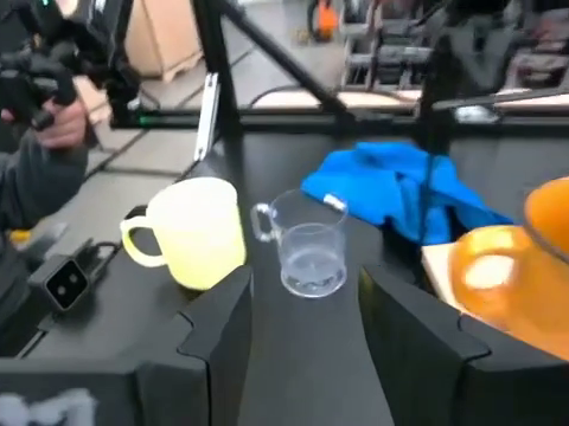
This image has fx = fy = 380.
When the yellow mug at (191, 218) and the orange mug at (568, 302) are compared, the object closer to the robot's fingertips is the orange mug.
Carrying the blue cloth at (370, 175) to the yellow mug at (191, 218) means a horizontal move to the left in the frame.
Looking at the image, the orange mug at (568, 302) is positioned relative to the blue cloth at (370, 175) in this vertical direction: down.
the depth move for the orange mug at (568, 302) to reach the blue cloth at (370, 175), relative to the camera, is farther
